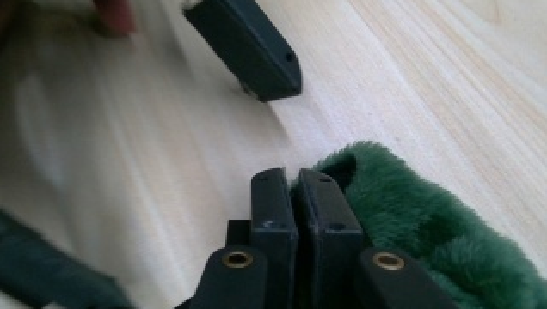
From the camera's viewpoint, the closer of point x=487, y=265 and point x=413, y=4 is point x=487, y=265.
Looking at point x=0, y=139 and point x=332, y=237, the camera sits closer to point x=332, y=237.
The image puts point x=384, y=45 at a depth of 6.0 inches.
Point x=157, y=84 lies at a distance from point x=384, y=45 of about 3.5 inches.
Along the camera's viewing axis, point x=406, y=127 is 5.3 inches out.
